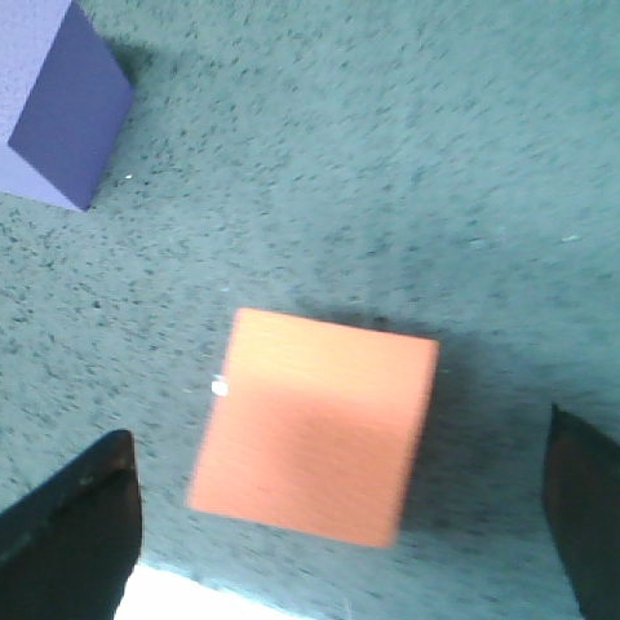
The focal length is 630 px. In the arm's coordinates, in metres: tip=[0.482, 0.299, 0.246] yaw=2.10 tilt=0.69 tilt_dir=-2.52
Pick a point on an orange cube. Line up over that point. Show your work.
Orange cube: pixel (310, 444)
Where the gripper would land: (364, 484)
Gap right in the picture ~ -0.015 m
Gap up in the picture ~ 0.011 m
Picture right, in the arm's axes = (cos(yaw), sin(yaw)) = (cos(2.10), sin(2.10)) = (-0.505, 0.863)
Picture up, in the arm's axes = (-sin(yaw), cos(yaw)) = (-0.863, -0.505)
Move = gap right * picture right + gap up * picture up = -0.015 * (-0.505, 0.863) + 0.011 * (-0.863, -0.505) = (-0.002, -0.018) m
Goal = tip + move = (0.482, 0.299) + (-0.002, -0.018) = (0.480, 0.281) m
Length of the move = sqrt((-0.002)**2 + (-0.018)**2) = 0.018 m
Lined up already (within 0.02 m)? 0.018 < 0.02, so yes
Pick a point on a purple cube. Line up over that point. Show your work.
Purple cube: pixel (26, 93)
Where the gripper would land: (364, 484)
Gap right in the picture ~ -0.107 m
Gap up in the picture ~ 0.128 m
Picture right, in the arm's axes = (cos(yaw), sin(yaw)) = (cos(2.10), sin(2.10)) = (-0.505, 0.863)
Picture up, in the arm's axes = (-sin(yaw), cos(yaw)) = (-0.863, -0.505)
Move = gap right * picture right + gap up * picture up = -0.107 * (-0.505, 0.863) + 0.128 * (-0.863, -0.505) = (-0.056, -0.157) m
Goal = tip + move = (0.482, 0.299) + (-0.056, -0.157) = (0.426, 0.142) m
Length of the move = sqrt((-0.056)**2 + (-0.157)**2) = 0.167 m
Lined up already (within 0.02 m)? 0.167 >= 0.02, so no
